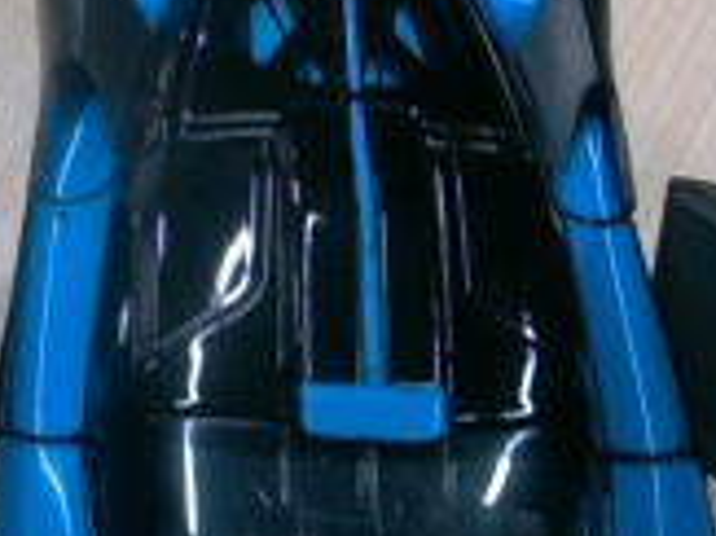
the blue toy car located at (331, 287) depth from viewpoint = 0.086 metres
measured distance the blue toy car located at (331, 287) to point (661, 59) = 0.082 metres
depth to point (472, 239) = 0.092 metres
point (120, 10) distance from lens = 0.097 metres
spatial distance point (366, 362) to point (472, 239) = 0.016 metres
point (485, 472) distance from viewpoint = 0.086 metres
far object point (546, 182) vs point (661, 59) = Point (661, 59)
